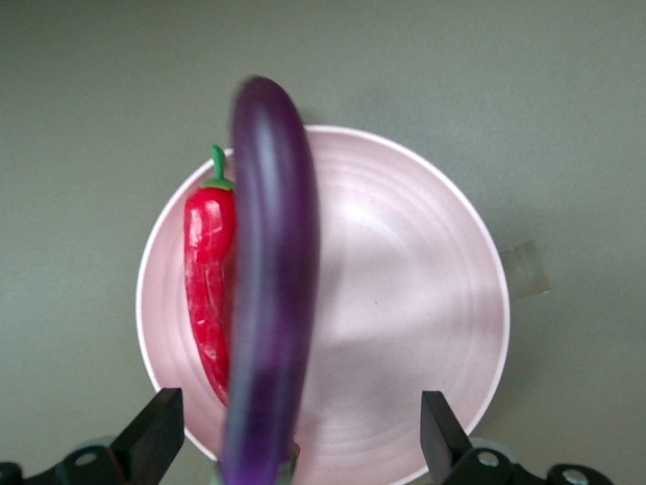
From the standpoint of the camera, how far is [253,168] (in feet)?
0.551

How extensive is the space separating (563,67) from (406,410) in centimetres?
19.9

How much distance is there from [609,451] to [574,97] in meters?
0.189

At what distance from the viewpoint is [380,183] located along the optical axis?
0.698 ft

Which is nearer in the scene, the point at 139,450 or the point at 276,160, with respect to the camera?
the point at 139,450

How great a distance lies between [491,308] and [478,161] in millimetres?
78

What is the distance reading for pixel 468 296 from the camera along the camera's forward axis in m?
0.209

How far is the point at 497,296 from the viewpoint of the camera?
200 mm

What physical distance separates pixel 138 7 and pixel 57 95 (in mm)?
73

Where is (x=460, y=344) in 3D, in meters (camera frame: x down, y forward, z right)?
(0.054, 0.211, 0.072)

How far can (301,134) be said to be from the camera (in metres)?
0.176

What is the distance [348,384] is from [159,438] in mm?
117

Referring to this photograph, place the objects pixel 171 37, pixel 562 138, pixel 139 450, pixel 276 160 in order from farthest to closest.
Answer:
pixel 171 37
pixel 562 138
pixel 276 160
pixel 139 450

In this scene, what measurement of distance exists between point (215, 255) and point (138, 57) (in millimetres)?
135

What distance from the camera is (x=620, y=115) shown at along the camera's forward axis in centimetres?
20.3

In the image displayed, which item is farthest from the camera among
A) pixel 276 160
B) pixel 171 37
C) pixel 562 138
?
pixel 171 37

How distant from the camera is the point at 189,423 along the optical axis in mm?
218

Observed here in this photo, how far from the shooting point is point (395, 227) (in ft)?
0.712

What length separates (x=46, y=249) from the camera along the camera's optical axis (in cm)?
25.4

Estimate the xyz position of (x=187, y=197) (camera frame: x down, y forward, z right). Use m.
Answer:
(-0.024, 0.216, -0.073)

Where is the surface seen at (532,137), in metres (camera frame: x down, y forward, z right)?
(-0.056, 0.210, 0.111)

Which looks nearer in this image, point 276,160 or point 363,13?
point 276,160
